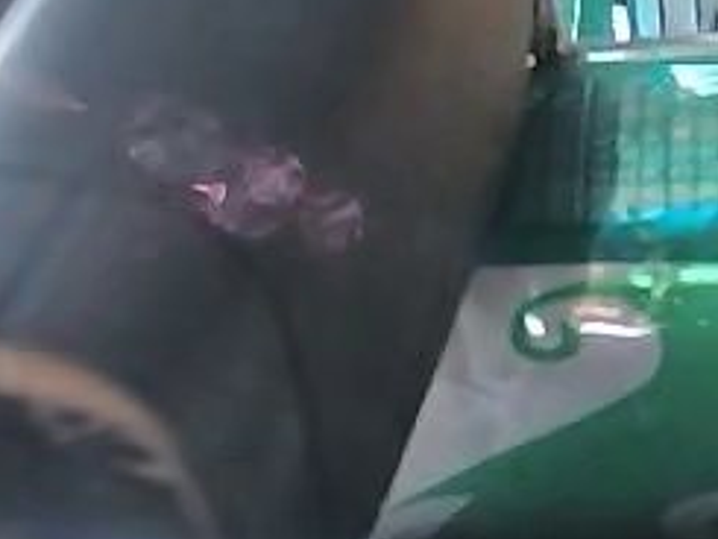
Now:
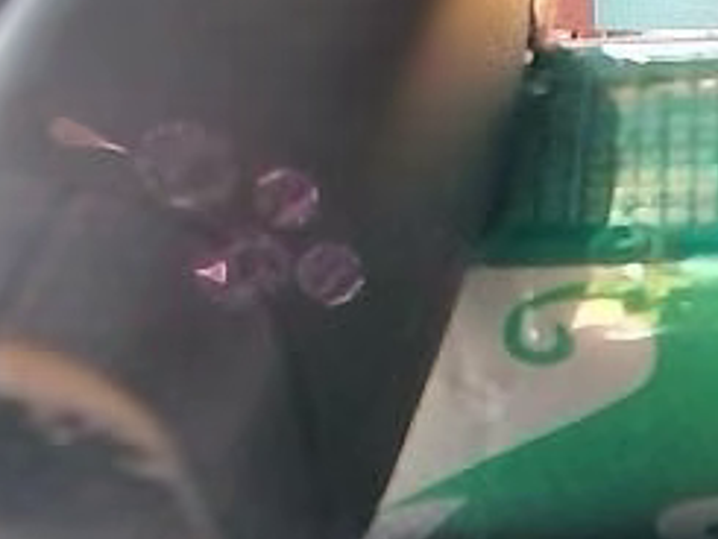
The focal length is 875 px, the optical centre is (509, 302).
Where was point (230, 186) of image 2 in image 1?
moved
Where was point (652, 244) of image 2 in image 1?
moved
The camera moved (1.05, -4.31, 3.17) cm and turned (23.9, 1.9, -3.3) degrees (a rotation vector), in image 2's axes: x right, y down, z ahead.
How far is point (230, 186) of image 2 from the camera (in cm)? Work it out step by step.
Same point in image 1: it moved, so can't triangulate
Depth by eye: about 4.9 cm
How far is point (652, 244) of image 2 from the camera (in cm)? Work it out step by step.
Same point in image 1: it moved, so can't triangulate
Depth by eye: about 7.1 cm
